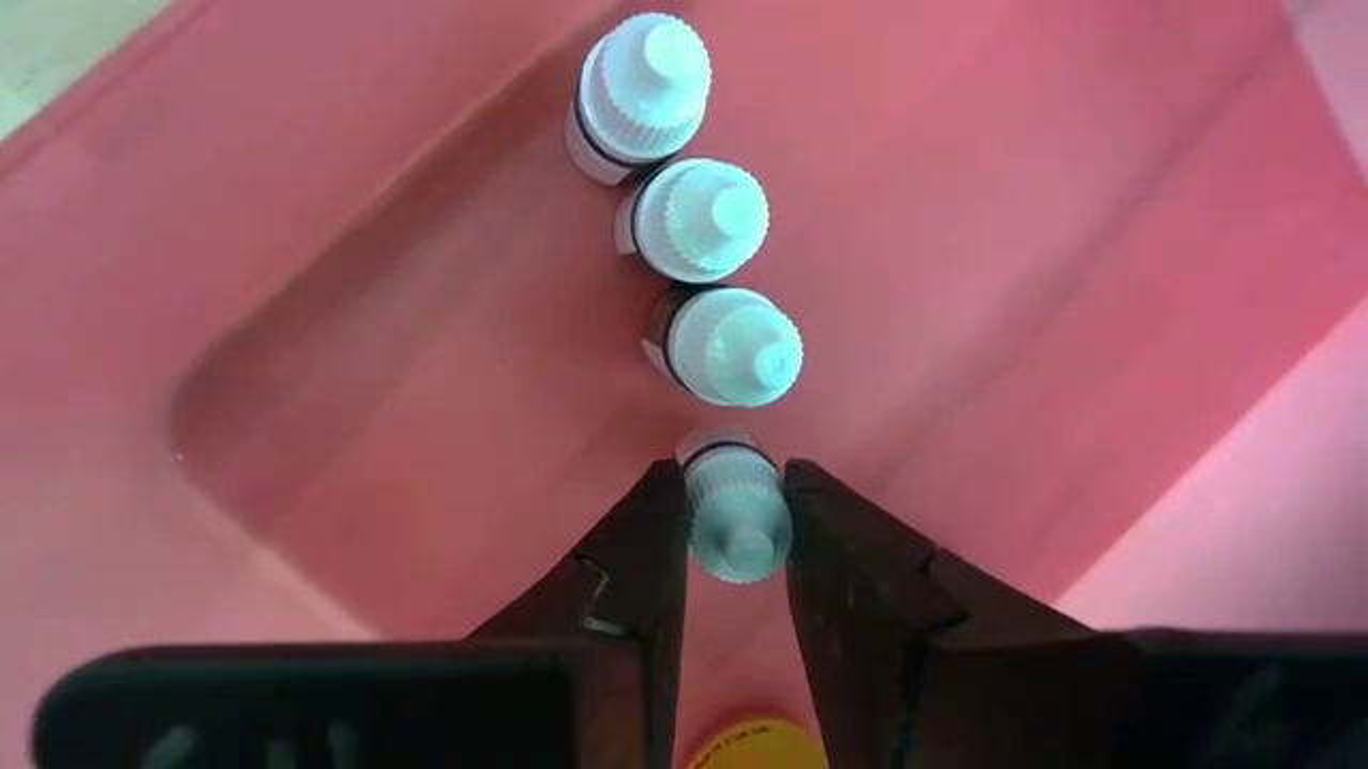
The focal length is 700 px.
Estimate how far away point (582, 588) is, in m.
0.066
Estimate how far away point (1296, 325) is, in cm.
17.1
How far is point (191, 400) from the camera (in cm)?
11.9
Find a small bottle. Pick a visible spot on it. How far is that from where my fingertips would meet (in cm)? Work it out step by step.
Where the fingertips would meet: at (747, 502), depth ≈ 10.9 cm
Small bottle: at (734, 520), depth ≈ 9.5 cm
Ahead = object depth - fingertip depth = 9.5 - 10.9 = -1.4 cm
Right of the fingertips ≈ -0.3 cm
Down from the fingertips ≈ 0.0 cm
Straight-line distance = sqrt(ahead^2 + right^2 + down^2) = sqrt((-1.4)^2 + (-0.3)^2 + 0.0^2) = 1.4 cm
